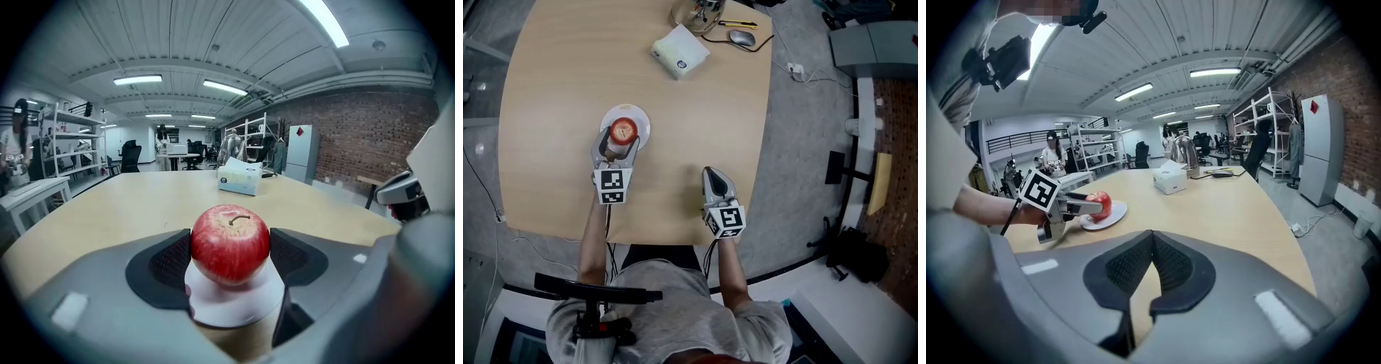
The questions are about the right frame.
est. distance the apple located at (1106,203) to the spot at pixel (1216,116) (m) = 5.96
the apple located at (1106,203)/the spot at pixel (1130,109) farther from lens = spot at pixel (1130,109)
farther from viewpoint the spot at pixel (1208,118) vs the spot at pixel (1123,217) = spot at pixel (1208,118)
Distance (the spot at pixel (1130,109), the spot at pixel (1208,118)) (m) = 3.67
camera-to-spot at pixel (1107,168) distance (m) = 4.79
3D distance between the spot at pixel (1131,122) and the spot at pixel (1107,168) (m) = 2.67
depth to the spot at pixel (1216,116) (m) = 4.35
